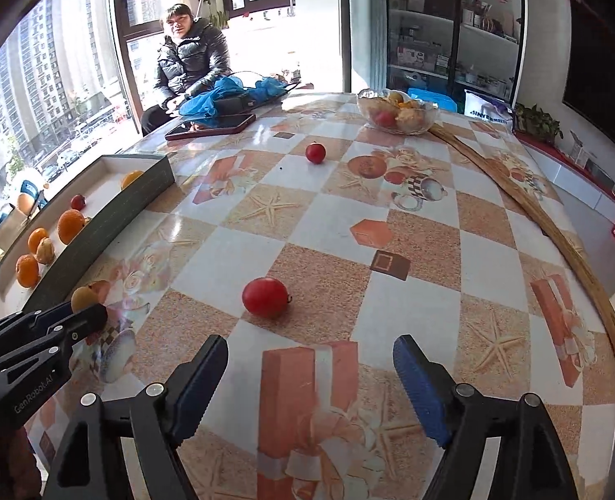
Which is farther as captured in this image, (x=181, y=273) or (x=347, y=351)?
(x=181, y=273)

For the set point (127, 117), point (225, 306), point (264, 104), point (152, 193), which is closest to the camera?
point (225, 306)

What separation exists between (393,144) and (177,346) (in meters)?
0.32

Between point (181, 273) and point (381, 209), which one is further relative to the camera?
point (381, 209)

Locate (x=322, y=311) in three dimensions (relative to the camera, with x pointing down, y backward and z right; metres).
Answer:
(0.035, -0.144, 0.009)

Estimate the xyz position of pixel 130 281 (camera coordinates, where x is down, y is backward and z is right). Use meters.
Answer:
(0.022, -0.165, -0.139)

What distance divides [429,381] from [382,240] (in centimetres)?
12.0

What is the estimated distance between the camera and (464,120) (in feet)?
1.32

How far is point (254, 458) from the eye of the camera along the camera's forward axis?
89mm

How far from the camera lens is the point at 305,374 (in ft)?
0.39

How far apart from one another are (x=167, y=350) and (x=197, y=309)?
0.03 meters

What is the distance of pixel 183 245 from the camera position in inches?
7.38

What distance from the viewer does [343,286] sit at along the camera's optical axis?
0.509ft

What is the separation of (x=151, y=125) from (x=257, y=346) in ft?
5.00

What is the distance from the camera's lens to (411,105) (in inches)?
12.96

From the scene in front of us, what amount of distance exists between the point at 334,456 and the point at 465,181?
0.28 meters

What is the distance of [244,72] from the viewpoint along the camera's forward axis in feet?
3.57

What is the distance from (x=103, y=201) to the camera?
0.838 ft

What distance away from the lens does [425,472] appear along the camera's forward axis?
0.08m

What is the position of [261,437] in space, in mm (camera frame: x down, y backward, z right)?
(89, -96, -23)

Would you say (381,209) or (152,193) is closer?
(381,209)

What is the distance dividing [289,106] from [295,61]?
0.87 m

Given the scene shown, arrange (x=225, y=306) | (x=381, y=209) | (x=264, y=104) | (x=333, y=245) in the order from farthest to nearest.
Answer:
(x=264, y=104)
(x=381, y=209)
(x=333, y=245)
(x=225, y=306)
